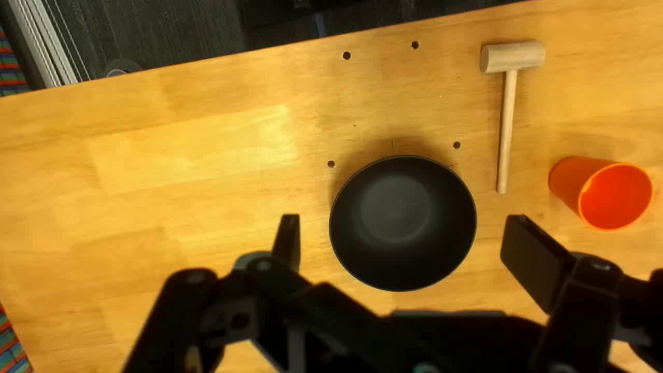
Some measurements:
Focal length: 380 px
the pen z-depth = pen not found
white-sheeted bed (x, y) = no white-sheeted bed in this image
